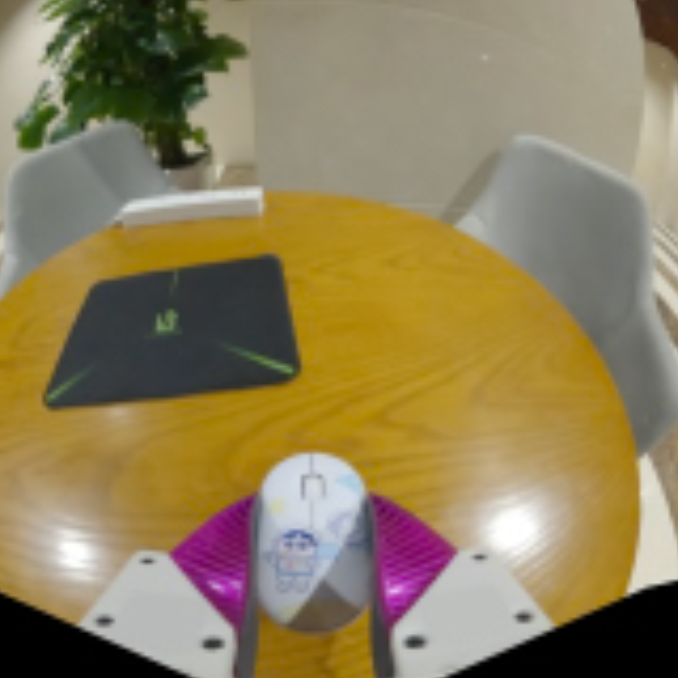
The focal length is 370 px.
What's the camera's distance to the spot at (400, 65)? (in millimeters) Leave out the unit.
776
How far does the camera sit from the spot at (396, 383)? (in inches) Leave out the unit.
12
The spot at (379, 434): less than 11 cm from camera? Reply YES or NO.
NO
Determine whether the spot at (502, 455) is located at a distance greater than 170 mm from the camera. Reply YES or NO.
YES
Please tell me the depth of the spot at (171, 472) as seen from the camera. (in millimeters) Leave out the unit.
232
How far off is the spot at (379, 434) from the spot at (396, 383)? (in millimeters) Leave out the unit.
53
